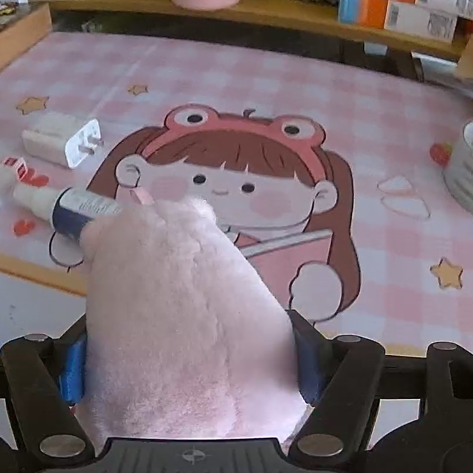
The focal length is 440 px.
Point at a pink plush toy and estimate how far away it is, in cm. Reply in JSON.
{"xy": [192, 344], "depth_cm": 10.6}
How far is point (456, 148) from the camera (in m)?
0.30
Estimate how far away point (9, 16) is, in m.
0.51
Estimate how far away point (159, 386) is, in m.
0.10
